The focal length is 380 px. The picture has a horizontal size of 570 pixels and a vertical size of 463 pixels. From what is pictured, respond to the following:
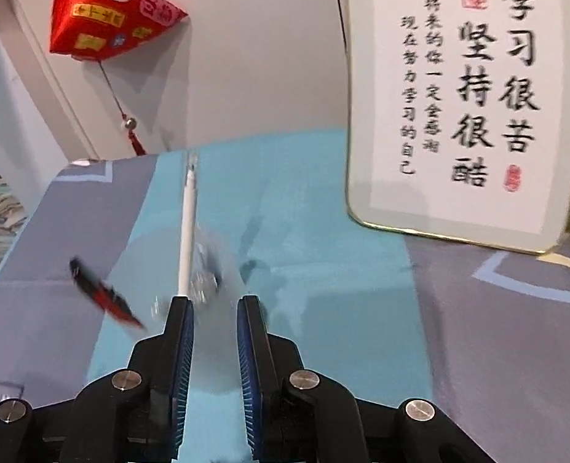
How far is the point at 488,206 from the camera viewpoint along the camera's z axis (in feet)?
0.861

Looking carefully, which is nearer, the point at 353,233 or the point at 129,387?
the point at 129,387

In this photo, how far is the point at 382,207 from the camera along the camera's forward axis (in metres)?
0.298

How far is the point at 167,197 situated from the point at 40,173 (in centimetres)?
48.9

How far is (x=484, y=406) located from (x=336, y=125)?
1.713 ft

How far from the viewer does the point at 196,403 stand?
0.762 ft

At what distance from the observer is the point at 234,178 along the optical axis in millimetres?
382

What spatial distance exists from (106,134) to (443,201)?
2.070 ft

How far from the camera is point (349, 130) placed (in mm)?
286

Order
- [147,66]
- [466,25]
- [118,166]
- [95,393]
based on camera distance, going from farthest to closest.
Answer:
[147,66] > [118,166] > [466,25] > [95,393]

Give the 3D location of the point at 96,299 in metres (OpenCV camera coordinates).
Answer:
(-0.091, 0.035, 0.168)

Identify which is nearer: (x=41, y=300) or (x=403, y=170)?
(x=403, y=170)

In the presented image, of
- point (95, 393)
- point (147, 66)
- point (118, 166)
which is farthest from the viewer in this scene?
point (147, 66)

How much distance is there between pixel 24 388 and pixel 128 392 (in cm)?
26.7

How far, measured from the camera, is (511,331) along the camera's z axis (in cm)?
22.8

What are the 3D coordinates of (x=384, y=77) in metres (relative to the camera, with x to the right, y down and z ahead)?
(0.077, -0.110, 0.257)

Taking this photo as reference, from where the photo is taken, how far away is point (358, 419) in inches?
2.77

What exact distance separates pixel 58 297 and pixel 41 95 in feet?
1.509

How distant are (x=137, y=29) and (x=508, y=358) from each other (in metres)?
0.549

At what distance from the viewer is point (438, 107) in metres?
0.251

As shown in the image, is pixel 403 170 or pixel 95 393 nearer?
pixel 95 393

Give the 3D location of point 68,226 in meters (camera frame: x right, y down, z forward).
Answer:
(-0.238, -0.003, 0.372)

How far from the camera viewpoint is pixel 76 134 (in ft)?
2.152
